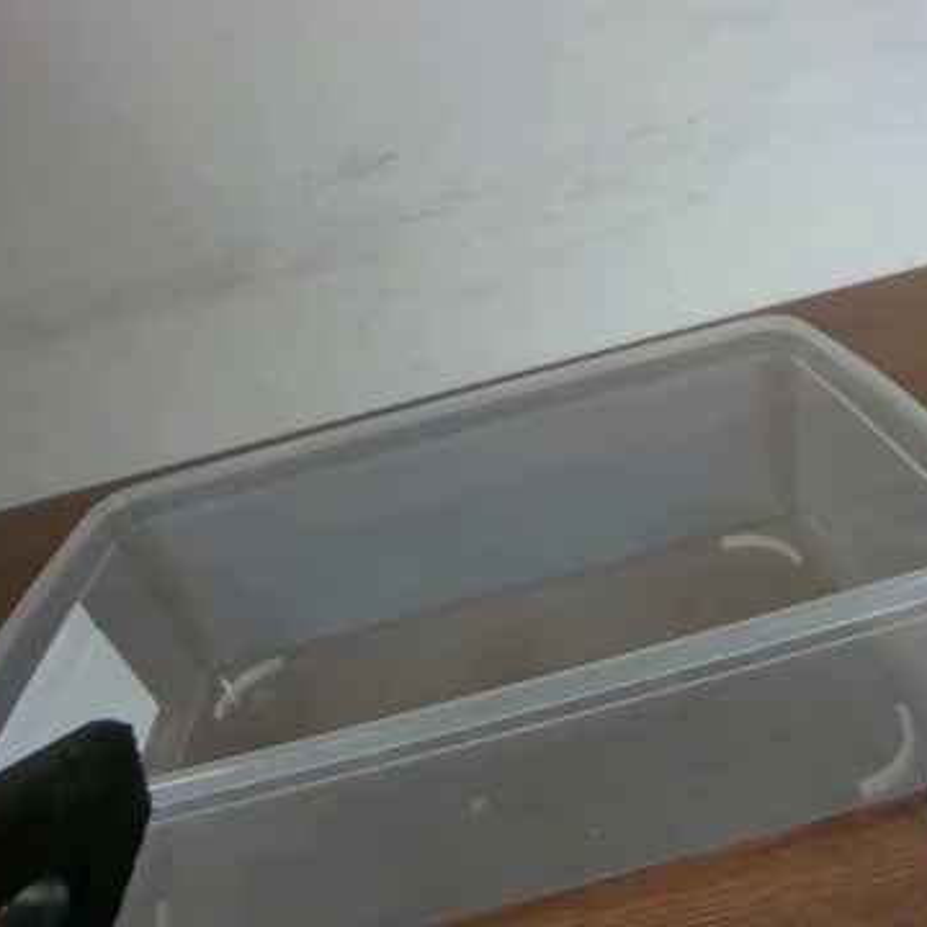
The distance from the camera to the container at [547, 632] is 37.5 centimetres.
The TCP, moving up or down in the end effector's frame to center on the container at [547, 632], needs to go 16.0 centimetres down.
